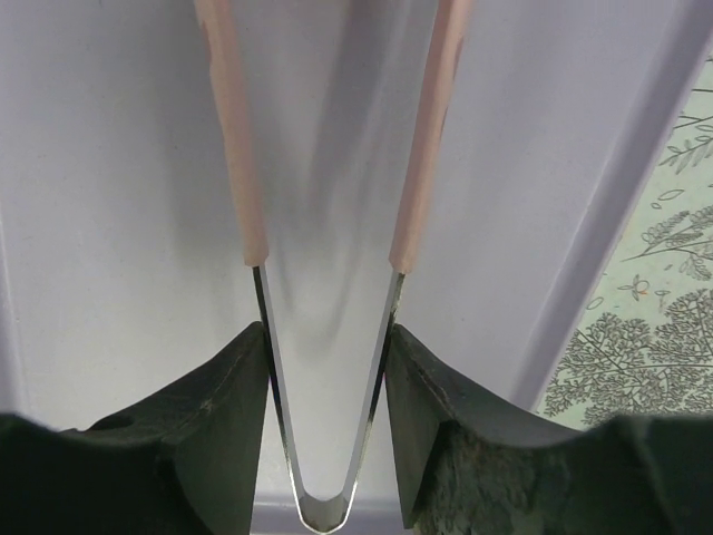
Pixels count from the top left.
**Question:** How much extra distance from the camera does pixel [539, 235] have compared with pixel [460, 405]? (in meters) Round it.
**Answer:** 0.10 meters behind.

**Question:** How much extra distance from the camera does pixel [318, 463] have compared with pixel [40, 196]? (in meters) Round it.
**Answer:** 0.07 meters behind.

**Question:** How much extra distance from the camera does pixel [504, 371] have compared with pixel [598, 204]? (in meters) Round it.
**Answer:** 0.03 meters behind.

**Question:** Please report the distance between the lens and pixel [198, 420]. (in meters) Round it.
**Answer:** About 0.07 meters from the camera.

